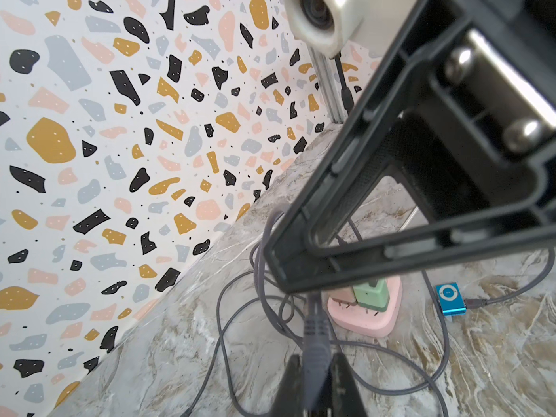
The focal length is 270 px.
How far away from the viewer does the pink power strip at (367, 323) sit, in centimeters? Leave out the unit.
34.3
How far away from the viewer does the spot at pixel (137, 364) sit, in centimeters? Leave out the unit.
52.5
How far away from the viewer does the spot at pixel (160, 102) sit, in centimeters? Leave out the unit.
58.4
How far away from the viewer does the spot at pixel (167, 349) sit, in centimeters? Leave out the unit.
51.6
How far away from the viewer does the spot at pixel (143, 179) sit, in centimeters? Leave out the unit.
59.2
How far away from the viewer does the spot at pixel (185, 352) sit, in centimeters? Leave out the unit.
49.3
